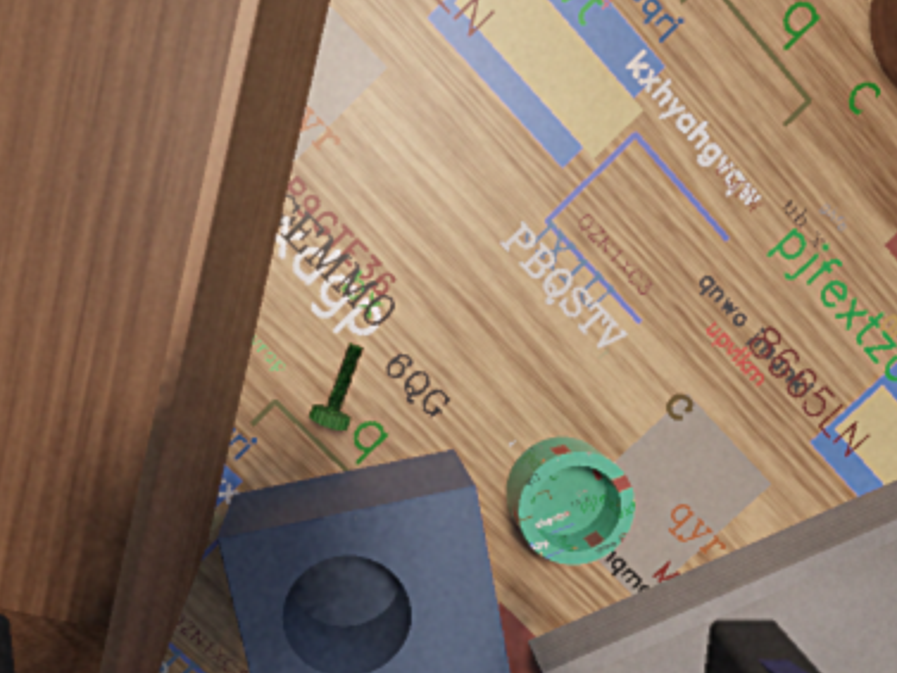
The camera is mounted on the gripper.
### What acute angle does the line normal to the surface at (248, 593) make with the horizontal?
about 90°

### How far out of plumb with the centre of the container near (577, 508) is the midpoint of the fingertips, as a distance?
about 7 centimeters

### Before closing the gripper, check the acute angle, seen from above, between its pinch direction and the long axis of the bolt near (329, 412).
about 71°

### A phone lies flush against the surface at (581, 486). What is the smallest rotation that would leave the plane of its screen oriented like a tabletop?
about 0°

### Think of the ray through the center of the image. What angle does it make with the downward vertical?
about 10°

